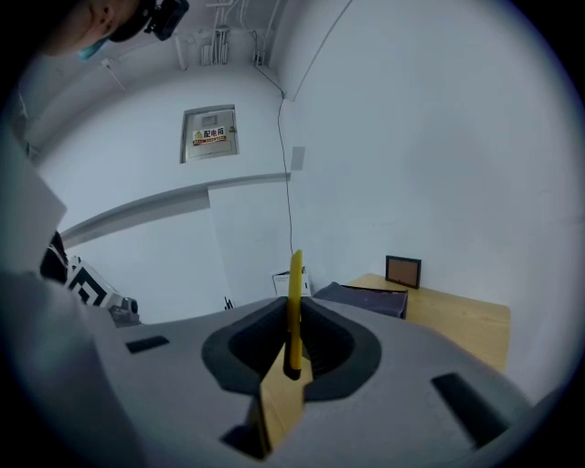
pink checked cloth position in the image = can't see any pink checked cloth
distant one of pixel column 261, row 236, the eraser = eraser not found
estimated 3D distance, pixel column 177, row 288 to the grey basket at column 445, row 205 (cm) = not found
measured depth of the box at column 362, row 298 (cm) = 33.4
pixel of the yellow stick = column 294, row 311
